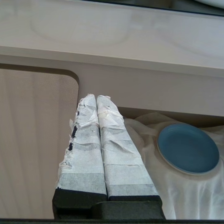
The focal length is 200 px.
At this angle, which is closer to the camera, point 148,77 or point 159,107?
point 148,77

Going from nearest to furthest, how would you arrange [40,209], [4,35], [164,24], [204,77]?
[4,35], [204,77], [164,24], [40,209]

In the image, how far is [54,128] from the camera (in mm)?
375

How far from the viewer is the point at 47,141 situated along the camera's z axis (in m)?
0.400

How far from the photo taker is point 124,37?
360 mm

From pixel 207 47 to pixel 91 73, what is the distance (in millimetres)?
215

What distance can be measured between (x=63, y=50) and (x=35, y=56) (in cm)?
4.1

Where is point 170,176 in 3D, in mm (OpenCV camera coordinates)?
(174, 198, 650)

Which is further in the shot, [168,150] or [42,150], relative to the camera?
[168,150]

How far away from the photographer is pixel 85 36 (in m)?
0.338

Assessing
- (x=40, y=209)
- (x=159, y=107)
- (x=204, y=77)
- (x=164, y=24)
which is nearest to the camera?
(x=204, y=77)

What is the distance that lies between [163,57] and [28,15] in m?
0.258

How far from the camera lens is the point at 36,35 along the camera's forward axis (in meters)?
0.308

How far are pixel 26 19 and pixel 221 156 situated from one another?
70.7 cm

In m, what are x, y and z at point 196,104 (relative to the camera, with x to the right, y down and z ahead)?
(0.144, -0.014, 0.383)

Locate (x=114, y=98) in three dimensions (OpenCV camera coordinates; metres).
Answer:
(0.003, -0.023, 0.359)

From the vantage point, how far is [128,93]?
1.153ft

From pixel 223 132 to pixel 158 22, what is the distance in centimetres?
53.2

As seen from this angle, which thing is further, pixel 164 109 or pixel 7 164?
pixel 7 164

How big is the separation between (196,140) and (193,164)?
0.102m

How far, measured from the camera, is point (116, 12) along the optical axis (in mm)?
460

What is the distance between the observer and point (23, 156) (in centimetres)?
42.9

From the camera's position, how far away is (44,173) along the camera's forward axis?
19.16 inches
